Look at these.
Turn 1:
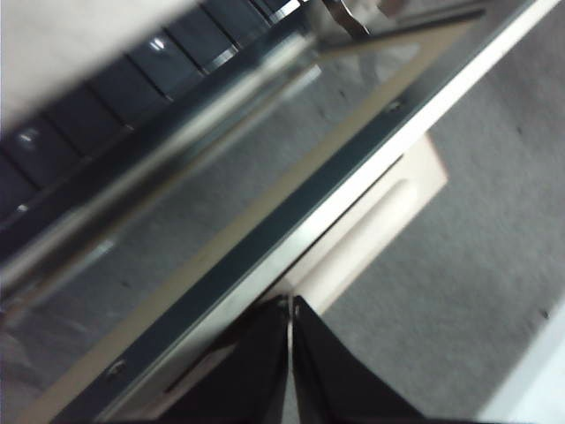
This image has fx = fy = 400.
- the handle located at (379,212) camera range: 12.1 centimetres
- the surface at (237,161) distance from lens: 29.6 centimetres
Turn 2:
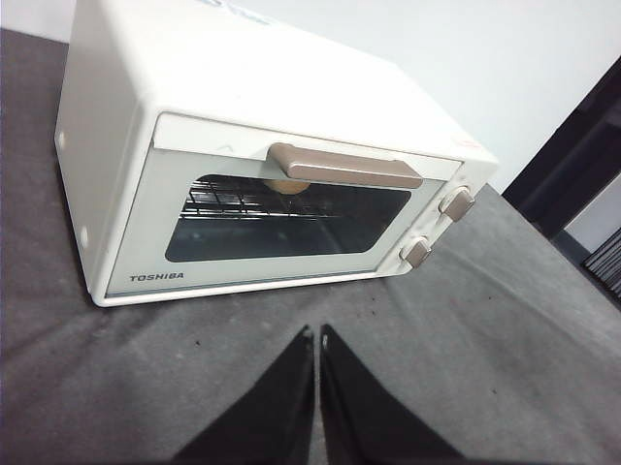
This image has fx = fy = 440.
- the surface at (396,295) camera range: 56.3 centimetres
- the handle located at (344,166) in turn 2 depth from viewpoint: 30.4 centimetres
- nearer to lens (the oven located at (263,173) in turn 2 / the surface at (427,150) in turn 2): The oven located at (263,173) in turn 2
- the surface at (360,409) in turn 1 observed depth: 6.8 centimetres
